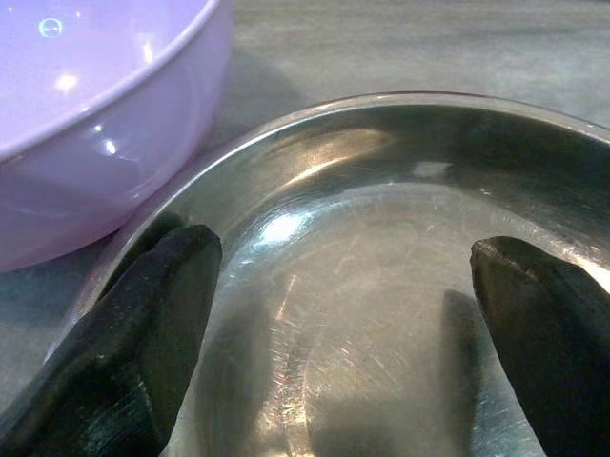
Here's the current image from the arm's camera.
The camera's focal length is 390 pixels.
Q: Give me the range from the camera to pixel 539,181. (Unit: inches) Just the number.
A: 4.7
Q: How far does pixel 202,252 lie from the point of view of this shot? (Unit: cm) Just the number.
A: 8.6
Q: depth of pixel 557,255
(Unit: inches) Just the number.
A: 4.6
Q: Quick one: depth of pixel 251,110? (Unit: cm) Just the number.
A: 15.3
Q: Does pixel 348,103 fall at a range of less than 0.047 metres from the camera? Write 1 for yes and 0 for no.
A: 0
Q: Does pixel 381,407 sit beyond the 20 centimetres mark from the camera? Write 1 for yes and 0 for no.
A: 0
